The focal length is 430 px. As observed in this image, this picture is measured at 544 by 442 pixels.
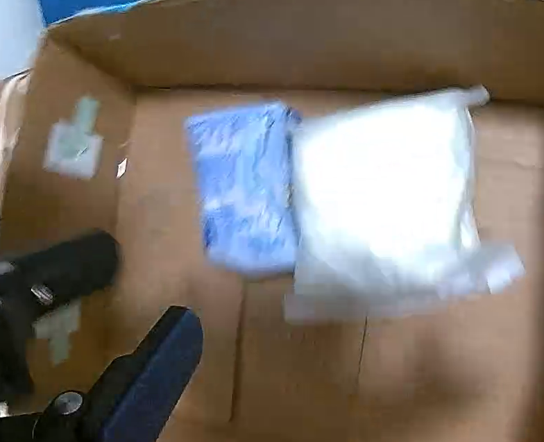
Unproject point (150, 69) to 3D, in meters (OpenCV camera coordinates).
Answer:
(-0.085, -0.097, 0.268)

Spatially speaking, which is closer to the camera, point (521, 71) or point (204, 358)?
point (521, 71)

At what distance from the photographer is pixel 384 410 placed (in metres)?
0.231

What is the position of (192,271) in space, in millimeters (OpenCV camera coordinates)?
(-54, 34, 282)

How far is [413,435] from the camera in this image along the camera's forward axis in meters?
0.224

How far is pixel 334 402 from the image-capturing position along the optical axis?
0.243 meters

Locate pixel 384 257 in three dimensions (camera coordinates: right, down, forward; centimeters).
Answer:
(5.4, 1.8, 20.2)

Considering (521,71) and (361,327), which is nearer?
(521,71)

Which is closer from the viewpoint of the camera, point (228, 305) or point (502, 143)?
point (502, 143)

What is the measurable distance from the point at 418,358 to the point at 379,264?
0.068 m

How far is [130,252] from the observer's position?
304mm

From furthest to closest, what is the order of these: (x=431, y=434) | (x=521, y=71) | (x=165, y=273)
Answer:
(x=165, y=273)
(x=431, y=434)
(x=521, y=71)

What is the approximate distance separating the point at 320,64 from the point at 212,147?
75 millimetres

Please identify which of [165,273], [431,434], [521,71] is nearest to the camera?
[521,71]

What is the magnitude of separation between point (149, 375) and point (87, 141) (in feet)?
0.765

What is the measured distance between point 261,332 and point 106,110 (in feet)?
0.610

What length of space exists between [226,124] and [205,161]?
0.078 feet

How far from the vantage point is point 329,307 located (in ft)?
0.731

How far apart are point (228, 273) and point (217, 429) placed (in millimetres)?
111

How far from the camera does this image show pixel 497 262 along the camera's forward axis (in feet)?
0.643

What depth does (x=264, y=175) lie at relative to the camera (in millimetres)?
229

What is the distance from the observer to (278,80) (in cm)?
25.3

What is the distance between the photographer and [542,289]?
7.82 inches
